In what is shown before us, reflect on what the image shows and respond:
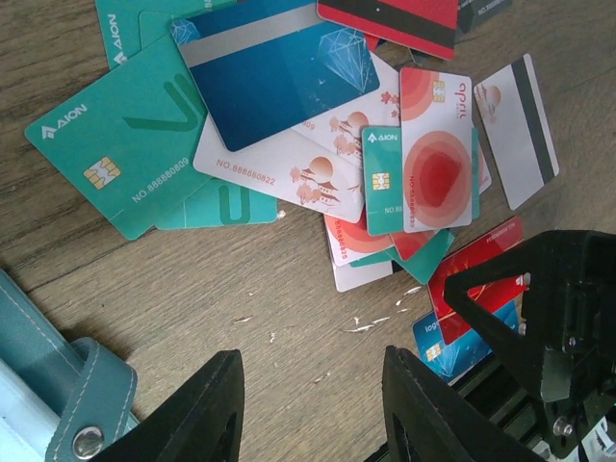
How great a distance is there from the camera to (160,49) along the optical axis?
14.7 centimetres

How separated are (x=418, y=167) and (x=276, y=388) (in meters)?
0.137

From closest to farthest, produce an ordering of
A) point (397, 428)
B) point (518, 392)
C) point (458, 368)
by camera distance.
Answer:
point (397, 428) → point (458, 368) → point (518, 392)

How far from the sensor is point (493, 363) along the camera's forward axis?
0.867 feet

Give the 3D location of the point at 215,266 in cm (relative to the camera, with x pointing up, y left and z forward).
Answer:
(-1.4, 4.4, 17.0)

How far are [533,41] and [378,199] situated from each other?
6.10 inches

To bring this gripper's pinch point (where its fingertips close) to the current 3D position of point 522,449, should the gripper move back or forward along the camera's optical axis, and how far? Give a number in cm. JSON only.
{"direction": "back", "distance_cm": 4.3}

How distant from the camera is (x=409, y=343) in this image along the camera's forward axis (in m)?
0.226

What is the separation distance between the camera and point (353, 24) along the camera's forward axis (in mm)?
177

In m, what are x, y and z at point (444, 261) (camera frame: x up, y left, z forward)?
(-0.016, -0.080, 0.228)

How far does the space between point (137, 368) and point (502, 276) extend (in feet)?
0.559

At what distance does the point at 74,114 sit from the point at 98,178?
24 mm

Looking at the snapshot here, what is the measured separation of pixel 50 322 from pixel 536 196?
11.28 inches

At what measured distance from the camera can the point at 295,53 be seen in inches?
6.59

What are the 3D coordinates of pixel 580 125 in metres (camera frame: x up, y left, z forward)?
(0.078, -0.193, 0.268)

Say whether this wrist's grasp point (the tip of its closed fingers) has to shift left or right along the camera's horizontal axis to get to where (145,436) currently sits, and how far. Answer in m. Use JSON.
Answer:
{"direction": "left", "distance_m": 0.025}

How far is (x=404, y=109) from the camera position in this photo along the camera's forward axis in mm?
195

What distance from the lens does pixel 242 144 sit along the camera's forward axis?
0.529 feet

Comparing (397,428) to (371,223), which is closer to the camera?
(397,428)

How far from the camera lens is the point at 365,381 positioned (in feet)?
0.706

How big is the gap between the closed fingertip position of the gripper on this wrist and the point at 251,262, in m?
0.089

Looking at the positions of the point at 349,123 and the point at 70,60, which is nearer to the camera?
the point at 70,60

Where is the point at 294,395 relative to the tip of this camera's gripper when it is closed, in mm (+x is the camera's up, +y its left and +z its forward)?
(-49, 10, 101)

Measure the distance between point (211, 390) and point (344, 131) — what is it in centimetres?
14.2

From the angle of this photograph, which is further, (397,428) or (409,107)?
(409,107)

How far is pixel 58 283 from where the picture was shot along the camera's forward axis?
0.144 meters

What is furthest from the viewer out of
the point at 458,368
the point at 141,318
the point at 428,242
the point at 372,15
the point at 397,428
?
the point at 458,368
